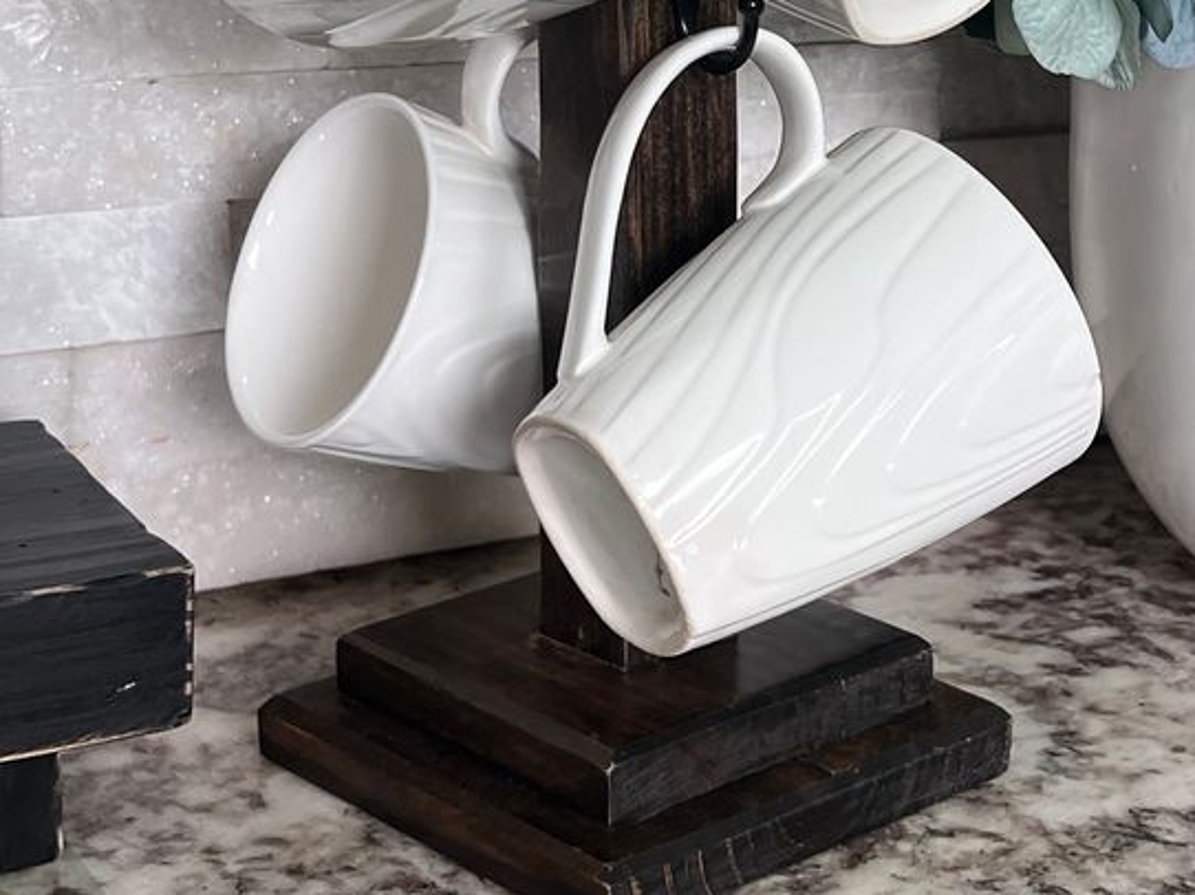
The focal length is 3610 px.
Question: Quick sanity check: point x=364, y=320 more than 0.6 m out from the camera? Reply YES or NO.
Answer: YES

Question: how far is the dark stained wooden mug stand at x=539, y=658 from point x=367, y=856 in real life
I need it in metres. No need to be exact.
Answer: Between point x=367, y=856 and the dark stained wooden mug stand at x=539, y=658, the distance is 0.06 m.

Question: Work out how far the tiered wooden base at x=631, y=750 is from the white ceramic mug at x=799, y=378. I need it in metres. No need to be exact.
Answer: The distance from the tiered wooden base at x=631, y=750 to the white ceramic mug at x=799, y=378 is 0.10 m.

